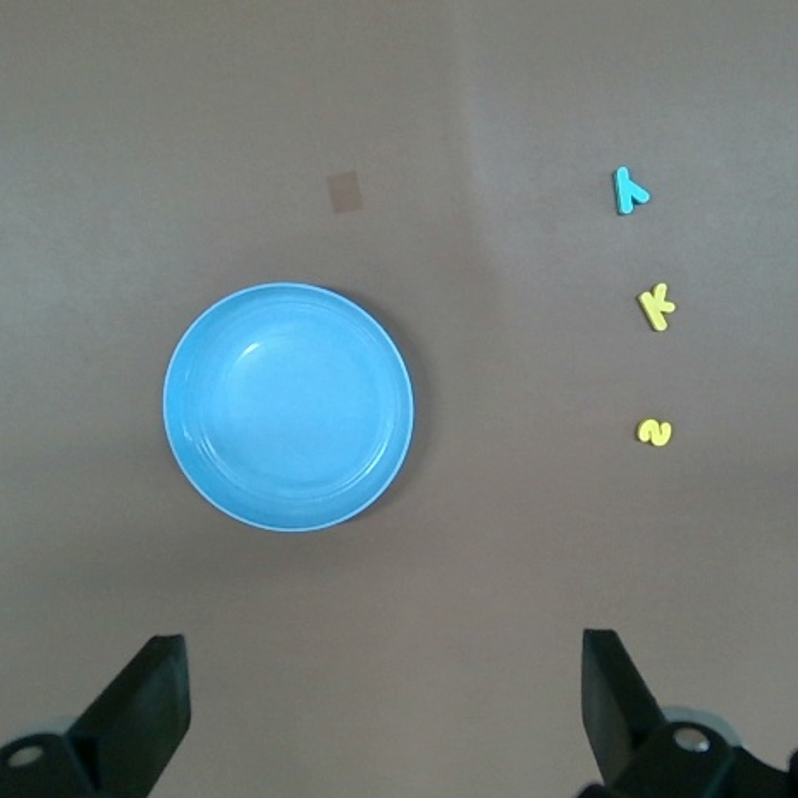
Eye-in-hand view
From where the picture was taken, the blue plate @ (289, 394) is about 539 millimetres away.
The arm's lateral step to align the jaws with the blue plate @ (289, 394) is 104 millimetres left.
